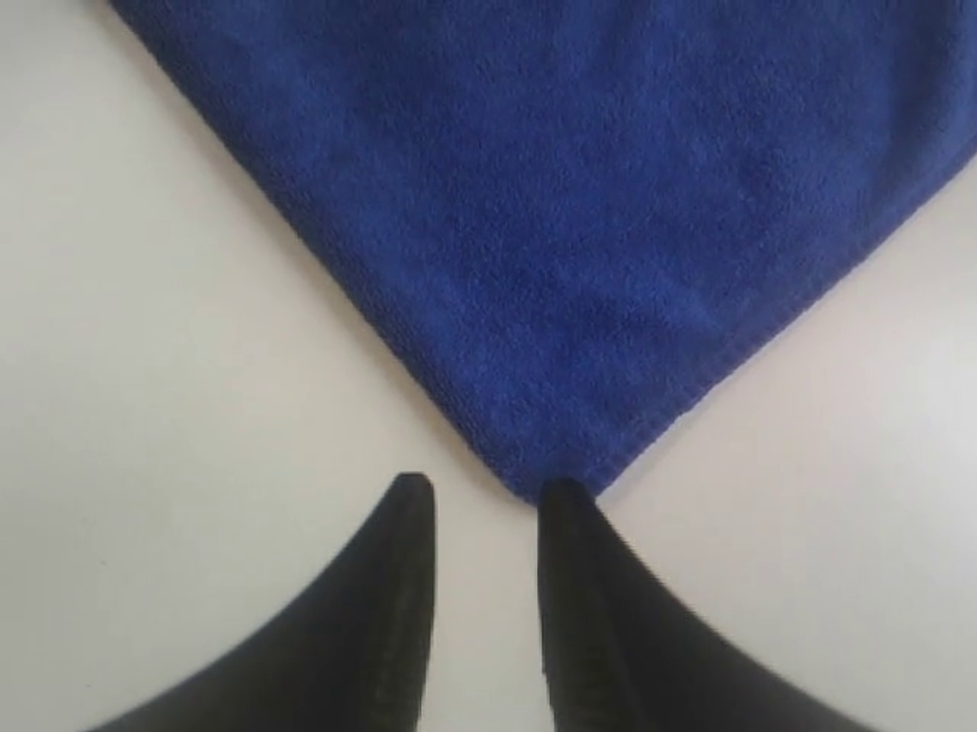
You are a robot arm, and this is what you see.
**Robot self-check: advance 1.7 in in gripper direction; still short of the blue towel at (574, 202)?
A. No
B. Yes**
B.

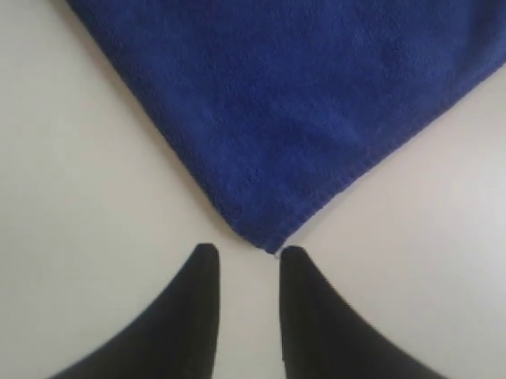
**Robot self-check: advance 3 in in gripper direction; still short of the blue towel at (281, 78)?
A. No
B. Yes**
B.

